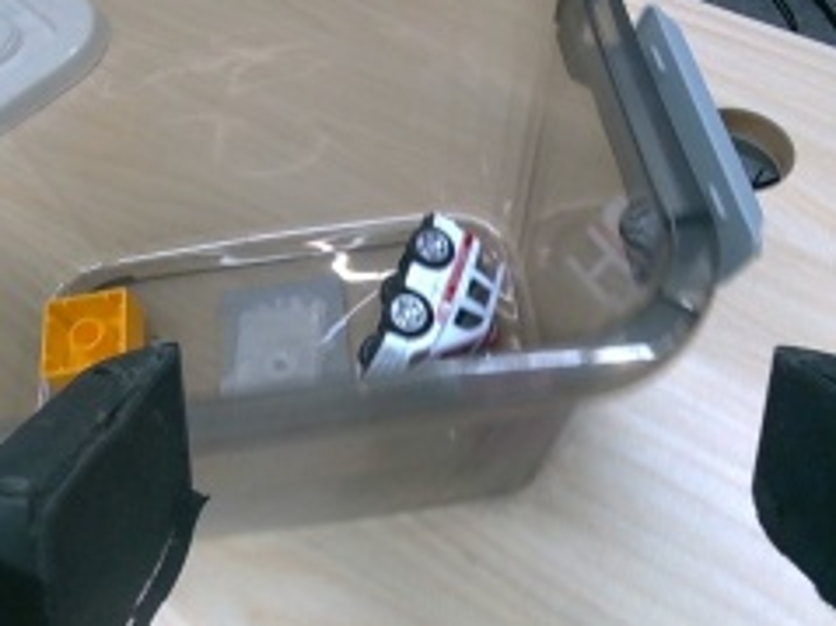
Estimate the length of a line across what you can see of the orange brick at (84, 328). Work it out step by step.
Physical size ≈ 3.8 cm
Opposite edges: (44, 350), (137, 301)
Size in the image = √((137 − 44)² + (350 − 301)²) = 105 px
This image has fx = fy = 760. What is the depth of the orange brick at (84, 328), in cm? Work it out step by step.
Depth = focal length × physical size / size in the image = 760 × 3.8 / 105 = 27.5 cm
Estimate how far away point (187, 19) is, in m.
0.246
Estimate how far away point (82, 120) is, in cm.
27.5
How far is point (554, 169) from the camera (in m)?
0.248
